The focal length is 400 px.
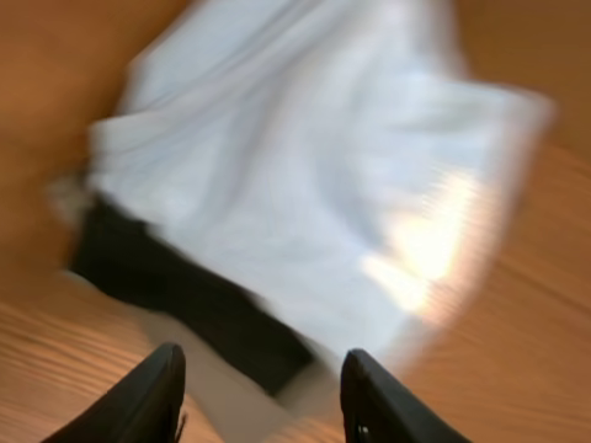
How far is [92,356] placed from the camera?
0.29 meters

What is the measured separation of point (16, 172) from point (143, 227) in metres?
0.15

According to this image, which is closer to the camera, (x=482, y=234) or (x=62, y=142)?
(x=62, y=142)

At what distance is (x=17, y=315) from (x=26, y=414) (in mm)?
72

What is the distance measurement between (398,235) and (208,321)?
0.12 meters

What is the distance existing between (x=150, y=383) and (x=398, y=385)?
0.144ft

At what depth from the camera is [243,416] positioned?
275 mm

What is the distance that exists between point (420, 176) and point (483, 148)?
0.04 metres

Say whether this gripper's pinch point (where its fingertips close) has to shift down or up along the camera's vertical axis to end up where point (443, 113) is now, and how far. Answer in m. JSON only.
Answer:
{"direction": "up", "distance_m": 0.099}

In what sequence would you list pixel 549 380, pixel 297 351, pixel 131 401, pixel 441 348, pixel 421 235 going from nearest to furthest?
pixel 131 401, pixel 421 235, pixel 297 351, pixel 441 348, pixel 549 380

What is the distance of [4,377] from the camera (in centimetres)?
27.1

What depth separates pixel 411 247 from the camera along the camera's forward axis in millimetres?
229

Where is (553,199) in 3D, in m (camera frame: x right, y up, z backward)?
(0.281, 0.024, -0.456)

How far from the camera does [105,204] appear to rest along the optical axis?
19.9 cm

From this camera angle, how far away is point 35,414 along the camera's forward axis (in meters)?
0.28

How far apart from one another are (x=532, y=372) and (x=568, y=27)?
0.33 metres

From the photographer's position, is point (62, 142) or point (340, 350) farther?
point (62, 142)

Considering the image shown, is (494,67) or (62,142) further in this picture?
(494,67)

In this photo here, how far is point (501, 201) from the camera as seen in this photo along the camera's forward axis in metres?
0.43

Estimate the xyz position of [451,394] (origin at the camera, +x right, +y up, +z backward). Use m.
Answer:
(0.150, -0.167, -0.395)

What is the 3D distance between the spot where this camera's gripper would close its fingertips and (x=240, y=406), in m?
0.20

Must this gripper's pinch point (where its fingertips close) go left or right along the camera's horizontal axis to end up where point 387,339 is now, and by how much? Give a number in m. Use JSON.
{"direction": "right", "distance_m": 0.059}

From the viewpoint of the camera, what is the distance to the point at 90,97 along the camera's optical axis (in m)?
0.30

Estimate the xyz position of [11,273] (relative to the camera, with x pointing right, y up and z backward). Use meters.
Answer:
(-0.209, -0.038, -0.277)

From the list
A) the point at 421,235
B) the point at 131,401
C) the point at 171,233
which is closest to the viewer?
the point at 131,401

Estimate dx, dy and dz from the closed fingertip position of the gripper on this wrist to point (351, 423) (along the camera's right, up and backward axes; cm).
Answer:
(2.0, -1.0, 0.8)

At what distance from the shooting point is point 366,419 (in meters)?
0.08
